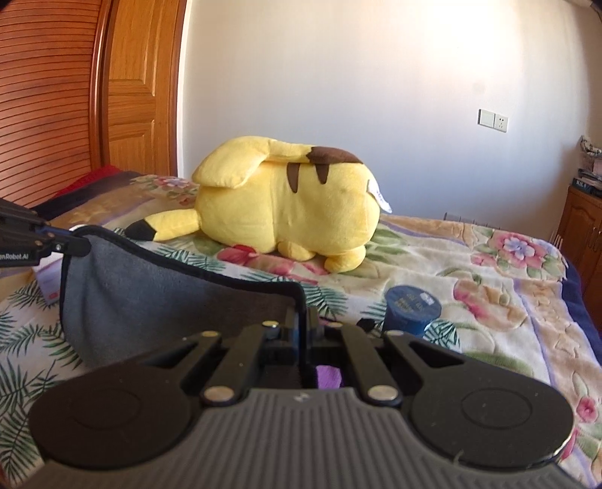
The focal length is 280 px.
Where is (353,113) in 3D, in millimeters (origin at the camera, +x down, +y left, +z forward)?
(-702, -269, 1334)

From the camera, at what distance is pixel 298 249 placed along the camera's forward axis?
0.528 metres

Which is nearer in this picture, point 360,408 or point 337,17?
point 360,408

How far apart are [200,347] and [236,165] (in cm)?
46.8

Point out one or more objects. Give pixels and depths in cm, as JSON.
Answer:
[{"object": "towel", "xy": [143, 300], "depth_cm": 17.4}, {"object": "dark blue round container", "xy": [412, 309], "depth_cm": 28.8}, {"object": "wooden door", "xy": [128, 86], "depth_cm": 117.2}]

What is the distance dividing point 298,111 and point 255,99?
0.286 meters

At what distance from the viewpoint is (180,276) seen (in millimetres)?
172

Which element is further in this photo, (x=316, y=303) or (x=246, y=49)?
(x=246, y=49)

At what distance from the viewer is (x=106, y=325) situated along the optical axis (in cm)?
17.1

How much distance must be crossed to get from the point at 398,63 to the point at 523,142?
2.560ft

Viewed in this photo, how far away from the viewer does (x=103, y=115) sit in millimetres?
680

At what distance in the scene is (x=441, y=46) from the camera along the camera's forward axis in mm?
1012

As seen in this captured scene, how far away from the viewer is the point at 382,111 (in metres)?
1.281

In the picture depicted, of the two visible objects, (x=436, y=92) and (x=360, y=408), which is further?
(x=436, y=92)

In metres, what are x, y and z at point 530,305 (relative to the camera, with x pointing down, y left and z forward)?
(0.121, -0.467, 0.418)

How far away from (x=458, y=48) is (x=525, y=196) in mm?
865

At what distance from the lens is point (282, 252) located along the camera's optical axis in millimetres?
538

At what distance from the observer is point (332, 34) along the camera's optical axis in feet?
3.841
